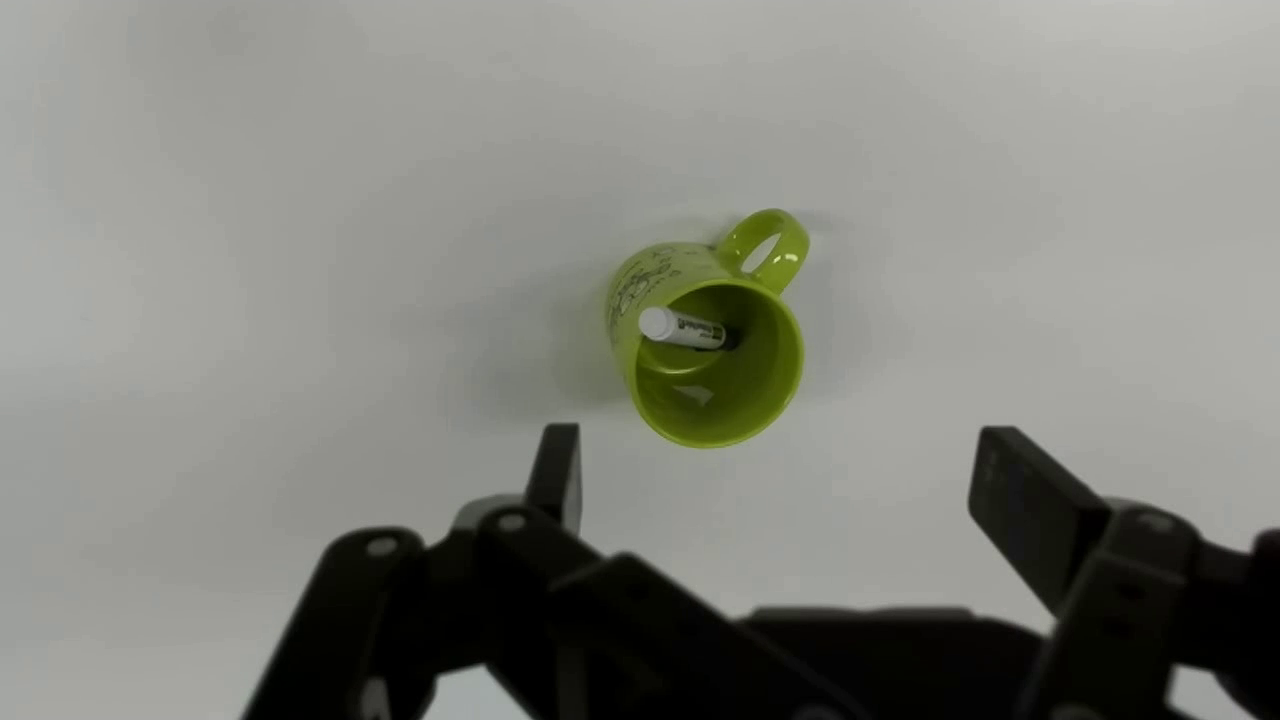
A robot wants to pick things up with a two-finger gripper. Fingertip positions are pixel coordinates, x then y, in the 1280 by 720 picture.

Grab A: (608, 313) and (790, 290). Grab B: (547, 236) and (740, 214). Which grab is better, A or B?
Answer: A

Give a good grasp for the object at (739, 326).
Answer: [[606, 327], [786, 291]]

